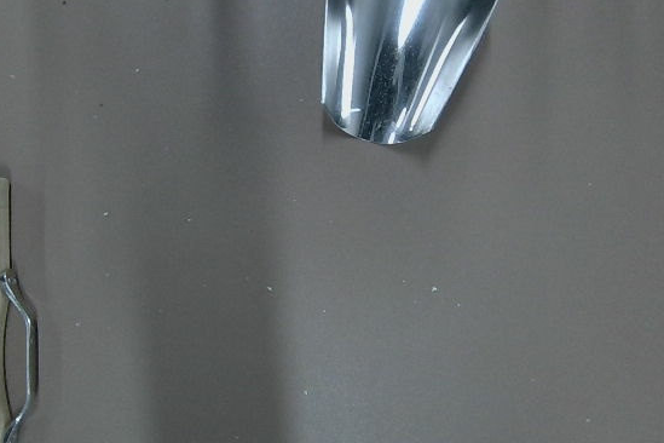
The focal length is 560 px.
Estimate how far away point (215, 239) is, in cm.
36.4
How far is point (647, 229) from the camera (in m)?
0.340
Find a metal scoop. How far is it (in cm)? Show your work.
Pixel: (413, 19)
Endpoints: (324, 22), (487, 30)
Size in the image = √((487 - 324)² + (30 - 22)²) = 163 px
Real size ≈ 9.3 cm
Distance = focal length × real size / size in the image = 560 × 9.3 / 163 = 32.0 cm
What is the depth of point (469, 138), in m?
0.350
